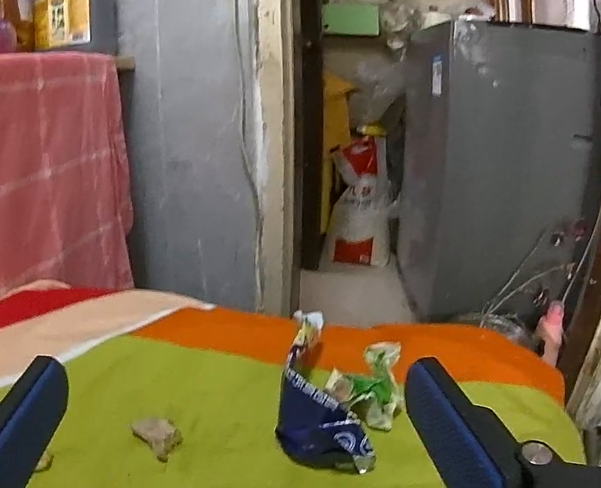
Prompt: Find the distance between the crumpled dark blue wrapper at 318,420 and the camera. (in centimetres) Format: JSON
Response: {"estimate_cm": 21.0}

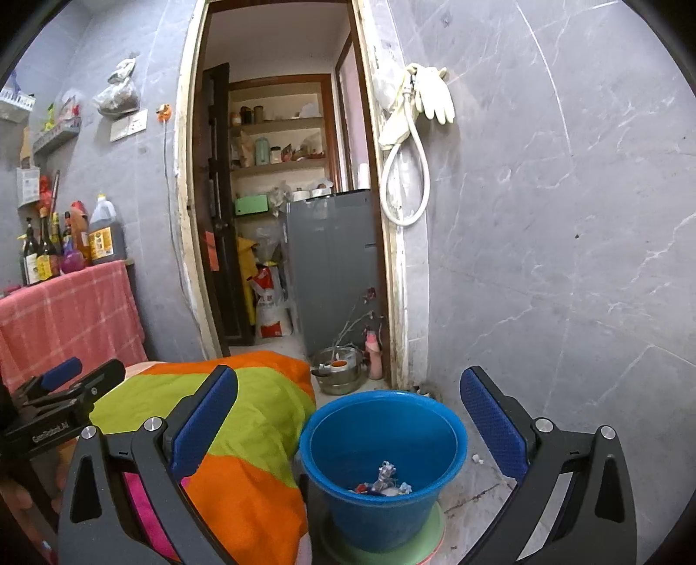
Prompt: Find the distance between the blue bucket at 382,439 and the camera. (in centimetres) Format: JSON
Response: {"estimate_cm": 50.8}

